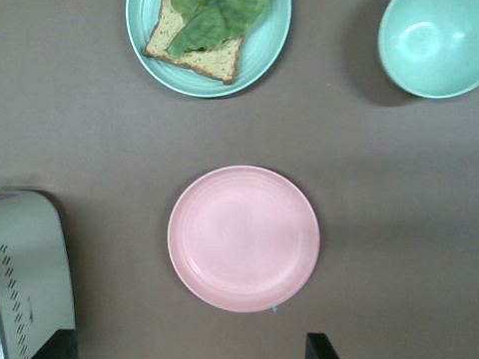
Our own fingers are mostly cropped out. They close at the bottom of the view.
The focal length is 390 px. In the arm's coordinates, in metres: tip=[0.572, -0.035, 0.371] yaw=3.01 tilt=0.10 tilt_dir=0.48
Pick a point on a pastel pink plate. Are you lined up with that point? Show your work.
Pastel pink plate: pixel (243, 236)
Spot straight below the gripper: (232, 213)
Error right in the picture ≈ 0.015 m
Error up in the picture ≈ -0.032 m
Picture right, in the arm's axes = (cos(yaw), sin(yaw)) = (cos(3.01), sin(3.01)) = (-0.991, 0.131)
Picture up, in the arm's axes = (-sin(yaw), cos(yaw)) = (-0.131, -0.991)
Move = error right × picture right + error up × picture up = 0.015 × (-0.991, 0.131) + (-0.032) × (-0.131, -0.991) = (-0.011, 0.034) m
New position = tip + move = (0.572, -0.035) + (-0.011, 0.034) = (0.561, -0.001) m
Distance to move = √((-0.011)² + 0.034²) = 0.036 m
Lined up (within 0.02 m)? 0.036 ≥ 0.02, so no
